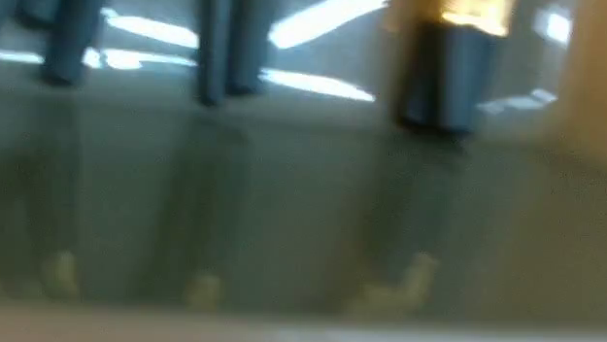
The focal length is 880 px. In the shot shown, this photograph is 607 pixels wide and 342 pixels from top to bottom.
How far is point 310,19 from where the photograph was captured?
16.9cm

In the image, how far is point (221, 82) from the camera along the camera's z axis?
164 millimetres

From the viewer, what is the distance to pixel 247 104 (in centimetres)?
16.7

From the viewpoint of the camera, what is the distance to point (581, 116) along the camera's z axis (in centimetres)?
18.9

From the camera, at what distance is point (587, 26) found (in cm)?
18.8

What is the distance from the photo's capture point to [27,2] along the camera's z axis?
0.151 m
